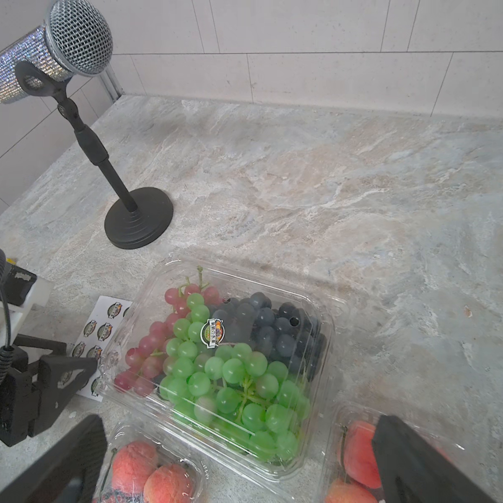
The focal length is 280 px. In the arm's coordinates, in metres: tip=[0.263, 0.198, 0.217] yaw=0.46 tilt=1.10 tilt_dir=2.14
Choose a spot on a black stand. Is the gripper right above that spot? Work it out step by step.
Black stand: pixel (140, 215)
Where the gripper would land: (279, 458)
Error right in the image ≈ -0.200 m
Error up in the image ≈ 0.308 m
Image right, in the arm's axes = (cos(yaw), sin(yaw)) = (cos(0.46), sin(0.46)) = (0.896, 0.444)
Image up, in the arm's axes = (-sin(yaw), cos(yaw)) = (-0.444, 0.896)
Move = error right × image right + error up × image up = -0.200 × (0.896, 0.444) + 0.308 × (-0.444, 0.896) = (-0.316, 0.187) m
Goal = tip + move = (0.263, 0.198) + (-0.316, 0.187) = (-0.053, 0.385) m
Distance to move = √((-0.316)² + 0.187²) = 0.367 m
Lined up (within 0.02 m)? 0.367 ≥ 0.02, so no
